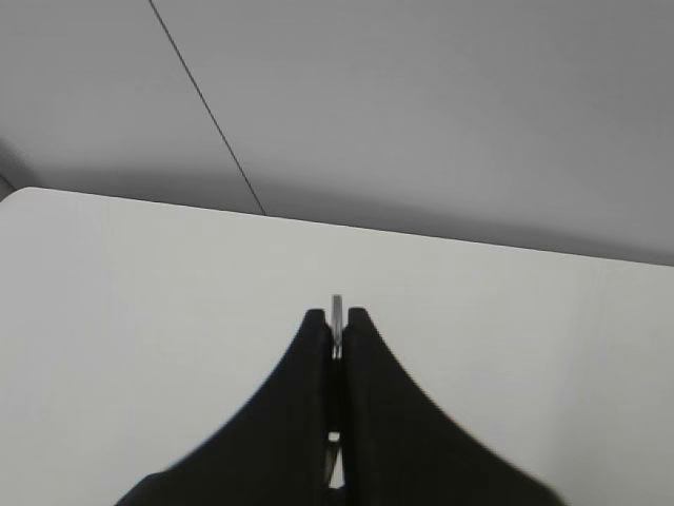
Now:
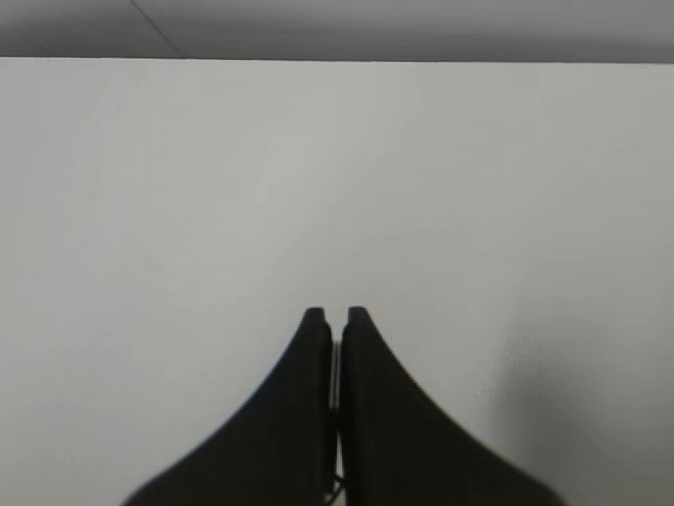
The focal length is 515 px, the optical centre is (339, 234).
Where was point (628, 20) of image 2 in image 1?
[634, 222]
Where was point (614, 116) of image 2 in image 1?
[637, 290]
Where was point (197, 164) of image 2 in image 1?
[289, 299]
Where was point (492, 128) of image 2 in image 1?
[543, 290]
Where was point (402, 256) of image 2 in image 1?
[483, 387]
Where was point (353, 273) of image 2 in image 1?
[442, 398]
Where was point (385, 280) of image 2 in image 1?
[471, 406]
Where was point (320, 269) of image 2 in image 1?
hidden
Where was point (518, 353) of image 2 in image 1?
[592, 470]
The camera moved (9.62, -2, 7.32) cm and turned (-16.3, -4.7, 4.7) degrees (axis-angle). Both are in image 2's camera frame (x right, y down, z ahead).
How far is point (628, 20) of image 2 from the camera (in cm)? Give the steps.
Match in image 1: (634, 222)
Lens distortion: small
With the camera's turn undone = (634, 222) rotated by (16.3, 4.7, -4.7) degrees = (704, 36)
Disparity in x = 704 - 628 = 76 px
Pixels from centre = 704 - 339 = 365 px
Depth = (focal length · move right - pixels from centre · move ahead) / disparity = (515 · 9.62 - 365 · 7.32) / 76 = (4954.3 - 2671.8) / 76 = 2282.5 / 76 = 30.0 cm
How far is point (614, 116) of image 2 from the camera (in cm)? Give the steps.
Match in image 1: (637, 290)
Lens distortion: small
With the camera's turn undone = (637, 290) rotated by (16.3, 4.7, -4.7) degrees = (700, 113)
Disparity in x = 700 - 614 = 86 px
Pixels from centre = 700 - 339 = 361 px
Depth = (focal length · move right - pixels from centre · move ahead) / disparity = (515 · 9.62 - 361 · 7.32) / 86 = (4954.3 - 2642.52) / 86 = 2311.78 / 86 = 26.9 cm
